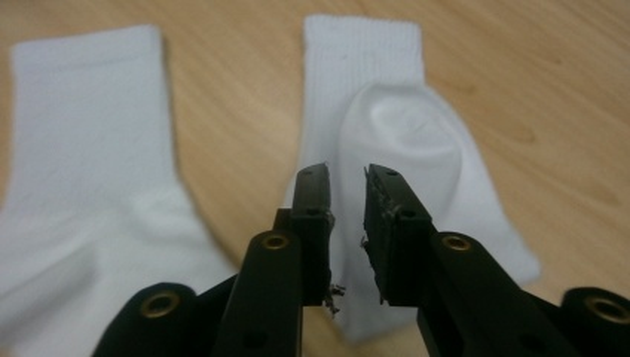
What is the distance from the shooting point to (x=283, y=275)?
0.061 metres

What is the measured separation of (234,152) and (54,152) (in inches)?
3.28

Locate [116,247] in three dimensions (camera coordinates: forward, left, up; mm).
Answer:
(136, 84, -29)

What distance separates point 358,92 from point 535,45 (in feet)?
0.447

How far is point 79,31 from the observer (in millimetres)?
181

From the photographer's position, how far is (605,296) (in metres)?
0.057

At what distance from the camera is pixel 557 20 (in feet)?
0.715

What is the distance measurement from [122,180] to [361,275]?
115mm

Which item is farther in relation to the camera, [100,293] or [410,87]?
[410,87]

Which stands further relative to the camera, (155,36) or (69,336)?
(155,36)

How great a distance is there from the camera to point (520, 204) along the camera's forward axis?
0.534 ft

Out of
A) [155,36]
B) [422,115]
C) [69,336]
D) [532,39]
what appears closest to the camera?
[69,336]

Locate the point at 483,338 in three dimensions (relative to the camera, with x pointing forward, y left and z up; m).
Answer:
(0.048, -0.025, -0.024)

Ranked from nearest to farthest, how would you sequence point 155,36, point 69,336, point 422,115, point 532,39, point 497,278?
point 497,278 < point 69,336 < point 422,115 < point 155,36 < point 532,39

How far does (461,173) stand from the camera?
150 millimetres

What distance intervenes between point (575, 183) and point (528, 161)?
0.027 meters

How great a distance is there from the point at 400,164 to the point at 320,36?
0.096m

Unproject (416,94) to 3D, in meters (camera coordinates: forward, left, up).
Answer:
(0.167, -0.054, 0.044)

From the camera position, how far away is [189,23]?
0.190m

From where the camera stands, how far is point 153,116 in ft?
0.532

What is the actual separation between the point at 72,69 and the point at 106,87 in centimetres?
2.2

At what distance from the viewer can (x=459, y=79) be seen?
0.191 metres

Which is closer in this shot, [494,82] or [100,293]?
[100,293]
